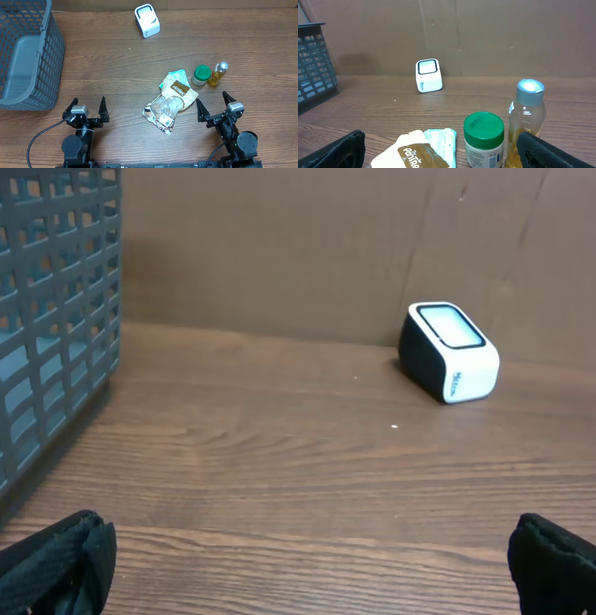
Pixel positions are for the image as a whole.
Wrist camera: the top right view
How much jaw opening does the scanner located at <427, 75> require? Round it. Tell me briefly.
roughly 9 cm
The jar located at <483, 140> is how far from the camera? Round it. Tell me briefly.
22 cm, roughly.
